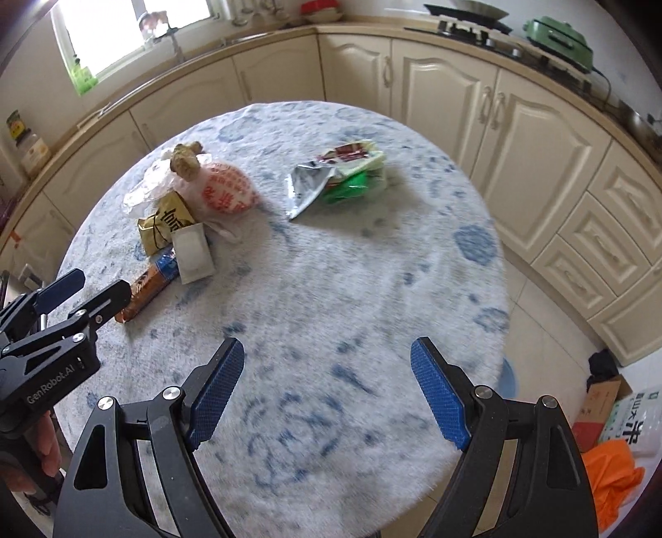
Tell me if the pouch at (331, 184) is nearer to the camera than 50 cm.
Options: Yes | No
Yes
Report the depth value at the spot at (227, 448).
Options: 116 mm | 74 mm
116 mm
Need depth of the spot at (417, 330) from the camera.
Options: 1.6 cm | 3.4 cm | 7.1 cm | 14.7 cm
14.7 cm
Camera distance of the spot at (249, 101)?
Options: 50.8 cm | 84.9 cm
84.9 cm
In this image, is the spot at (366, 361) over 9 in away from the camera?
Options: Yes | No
No
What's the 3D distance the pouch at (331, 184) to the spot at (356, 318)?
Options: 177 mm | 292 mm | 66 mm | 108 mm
108 mm
